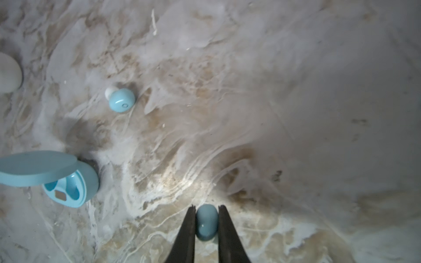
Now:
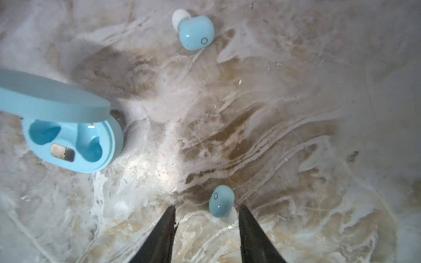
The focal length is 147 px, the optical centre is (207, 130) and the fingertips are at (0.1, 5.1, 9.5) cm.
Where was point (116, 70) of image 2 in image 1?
[87, 132]
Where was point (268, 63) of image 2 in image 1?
[180, 107]
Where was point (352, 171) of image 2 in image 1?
[281, 191]
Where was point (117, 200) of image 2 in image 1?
[103, 224]
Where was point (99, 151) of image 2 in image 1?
[80, 192]
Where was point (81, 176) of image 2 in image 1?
[81, 207]
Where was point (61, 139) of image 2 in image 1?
[58, 186]
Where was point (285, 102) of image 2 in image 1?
[201, 135]
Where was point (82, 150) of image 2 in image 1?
[70, 192]
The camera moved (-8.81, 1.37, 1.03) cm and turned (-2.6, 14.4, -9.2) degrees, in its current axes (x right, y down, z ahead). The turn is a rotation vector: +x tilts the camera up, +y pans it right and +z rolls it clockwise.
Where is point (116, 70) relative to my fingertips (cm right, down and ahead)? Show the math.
In image 1: (87, 132)
Lens distortion: small
With the camera's turn undone = (87, 132) rotated by (2.6, -14.4, 9.2) degrees = (9, 96)
Parallax in x = 9 - 116 = -107 px
Pixels from centre = 9 - 207 = -198 px
Depth = (focal length × move right - pixels from centre × move ahead) / parallax = (147 × (-8.81) - (-198) × 1.03) / (-107) = (-1295.07 - (-203.94)) / (-107) = -1091.13 / (-107) = 10.2 cm
Right of the camera ≈ -6.3 cm
Down from the camera ≈ -4.0 cm
Offset = (right, down, depth) - fingertips = (-6.3, -4.0, 10.2) - (0.1, 5.1, 9.5) = (-6.4, -9.1, 0.7) cm
Would closing now pinch that exact spot? no
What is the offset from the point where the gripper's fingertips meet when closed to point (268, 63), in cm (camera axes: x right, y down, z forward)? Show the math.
In image 1: (180, 107)
Lens distortion: small
With the camera's turn undone = (180, 107) rotated by (2.6, -14.4, 9.2) degrees = (144, 90)
Parallax in x = 144 - 268 = -124 px
Pixels from centre = 144 - 207 = -63 px
Depth = (focal length × move right - pixels from centre × move ahead) / parallax = (147 × (-8.81) - (-63) × 1.03) / (-124) = (-1295.07 - (-64.89)) / (-124) = -1230.18 / (-124) = 9.9 cm
Right of the camera ≈ 4.1 cm
Down from the camera ≈ -4.2 cm
Offset = (right, down, depth) - fingertips = (4.1, -4.2, 9.9) - (0.1, 5.1, 9.5) = (4.0, -9.3, 0.4) cm
Would closing now pinch that exact spot? no
